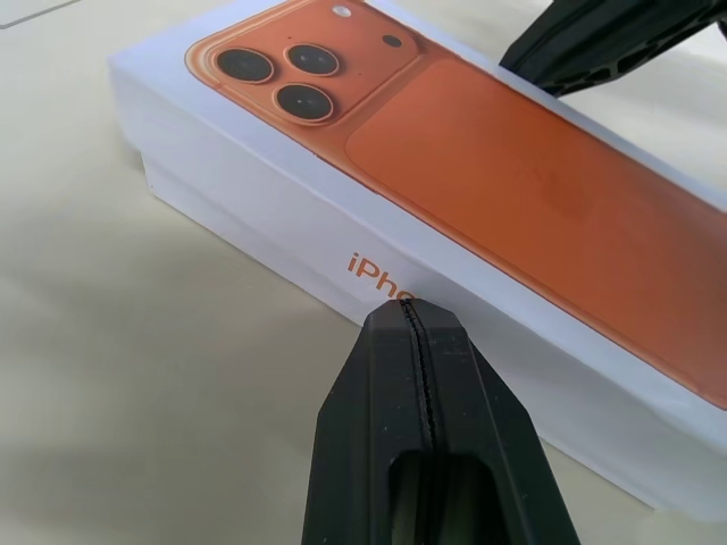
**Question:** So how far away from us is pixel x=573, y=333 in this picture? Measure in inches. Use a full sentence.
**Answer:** The camera sees pixel x=573, y=333 at a depth of 3.4in.

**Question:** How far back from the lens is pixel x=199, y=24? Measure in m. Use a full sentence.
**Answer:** Measured from the camera, pixel x=199, y=24 is 0.114m away.

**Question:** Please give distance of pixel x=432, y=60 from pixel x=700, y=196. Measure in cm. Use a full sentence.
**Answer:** The vector from pixel x=432, y=60 to pixel x=700, y=196 has a length of 9.0cm.

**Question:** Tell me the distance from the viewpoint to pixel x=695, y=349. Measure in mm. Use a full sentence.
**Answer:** The distance from the camera to pixel x=695, y=349 is 92mm.

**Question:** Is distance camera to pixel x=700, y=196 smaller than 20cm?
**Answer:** Yep.

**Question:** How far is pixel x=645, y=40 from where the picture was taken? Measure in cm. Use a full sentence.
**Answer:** The range from the camera to pixel x=645, y=40 is 13.8cm.

